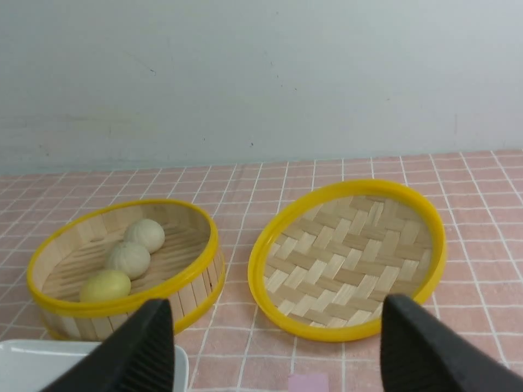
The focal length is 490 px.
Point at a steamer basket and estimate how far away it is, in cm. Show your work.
Location: (182, 278)
Opposite edges: (26, 279), (224, 260)
Size in the image = √((224 - 26)² + (279 - 260)²) = 199 px
Real size ≈ 22.3 cm
Depth = focal length · real size / size in the image = 490 · 22.3 / 199 = 54.9 cm
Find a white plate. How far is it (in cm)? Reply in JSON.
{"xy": [18, 365], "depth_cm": 51.6}
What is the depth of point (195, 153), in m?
0.915
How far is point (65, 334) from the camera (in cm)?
53.0
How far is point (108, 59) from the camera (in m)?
0.843
